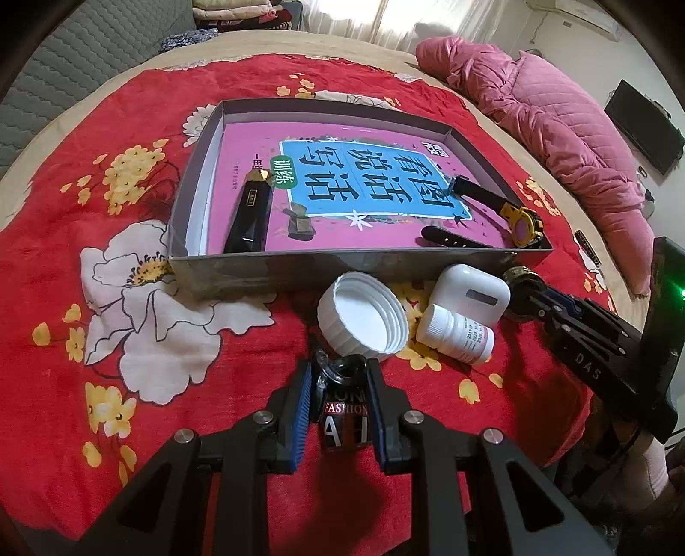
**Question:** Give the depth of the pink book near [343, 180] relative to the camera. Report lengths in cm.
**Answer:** ~20.2 cm

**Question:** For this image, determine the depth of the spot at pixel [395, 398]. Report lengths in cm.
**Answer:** ~8.7 cm

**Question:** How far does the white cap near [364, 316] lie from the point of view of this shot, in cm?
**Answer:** ~14.5 cm

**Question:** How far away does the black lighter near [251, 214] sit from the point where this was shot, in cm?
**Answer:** ~13.7 cm

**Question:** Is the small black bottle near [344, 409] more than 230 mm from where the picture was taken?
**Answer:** No

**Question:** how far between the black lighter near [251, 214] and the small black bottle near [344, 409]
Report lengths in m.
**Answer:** ~0.114 m

